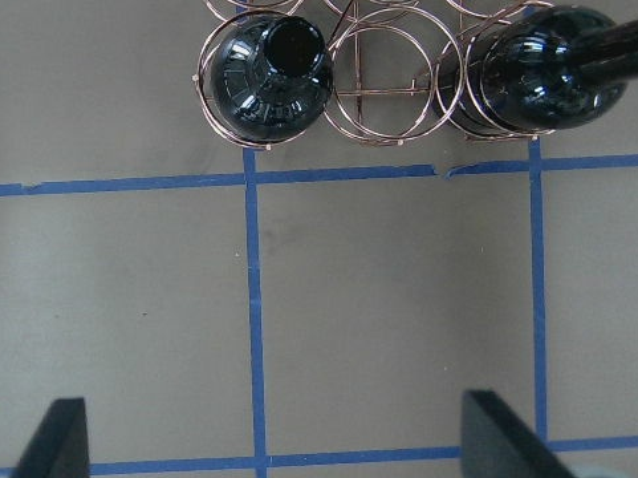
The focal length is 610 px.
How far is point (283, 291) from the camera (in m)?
0.514
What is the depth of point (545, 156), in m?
0.512
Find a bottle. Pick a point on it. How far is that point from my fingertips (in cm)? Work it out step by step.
Where the fingertips would meet: pixel (270, 407), depth ≈ 16.0 cm
Bottle: pixel (272, 68), depth ≈ 25.6 cm
Forward = object depth - fingertip depth = 25.6 - 16.0 = 9.6 cm
Right of the fingertips ≈ 0.7 cm
Down from the fingertips ≈ -10.5 cm
Straight-line distance = √(forward² + right² + down²) = √(9.6² + 0.7² + (-10.5)²) = 14.2 cm
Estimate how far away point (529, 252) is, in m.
0.514
